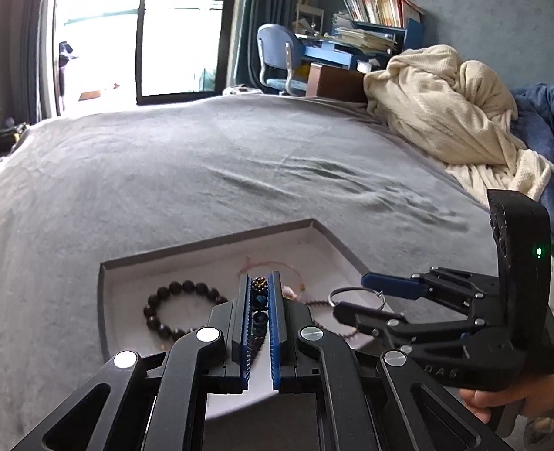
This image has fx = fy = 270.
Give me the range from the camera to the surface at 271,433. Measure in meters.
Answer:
It's 0.176 meters away.
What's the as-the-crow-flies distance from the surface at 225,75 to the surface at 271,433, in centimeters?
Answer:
Straight line: 263.3 centimeters.
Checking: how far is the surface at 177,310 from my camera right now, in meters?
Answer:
Depth: 0.261 meters.
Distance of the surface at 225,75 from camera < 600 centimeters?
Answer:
yes
